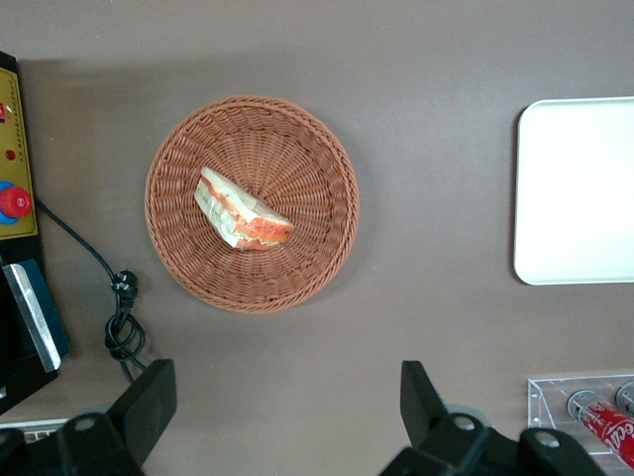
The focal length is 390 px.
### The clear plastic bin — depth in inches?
23.6 inches

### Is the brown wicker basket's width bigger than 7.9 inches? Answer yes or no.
yes

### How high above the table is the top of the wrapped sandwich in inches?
5.1 inches

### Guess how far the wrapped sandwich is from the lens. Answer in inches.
17.8 inches

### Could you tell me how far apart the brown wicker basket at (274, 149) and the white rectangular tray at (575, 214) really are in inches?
17.7 inches

